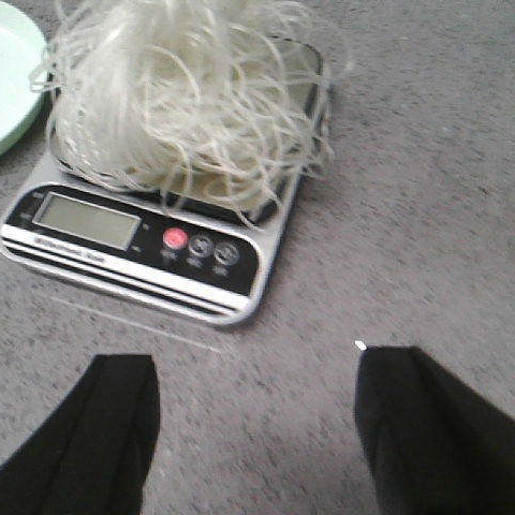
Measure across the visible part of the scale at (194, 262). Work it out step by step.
True size ≈ 14.9 cm
Opposite edges: (25, 181), (274, 255)
Apparent size = sqrt((274 - 25)^2 + (255 - 181)^2) = 260 px
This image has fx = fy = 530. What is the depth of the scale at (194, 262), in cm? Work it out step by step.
Distance from the camera = focal length * true size / apparent size = 530 * 14.9 / 260 = 30.4 cm
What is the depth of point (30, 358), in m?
0.27
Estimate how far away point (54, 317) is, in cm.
28.5
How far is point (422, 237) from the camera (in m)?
0.32
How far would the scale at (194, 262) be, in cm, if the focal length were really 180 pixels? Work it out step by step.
Distance from the camera = focal length * true size / apparent size = 180 * 14.9 / 260 = 10.3 cm
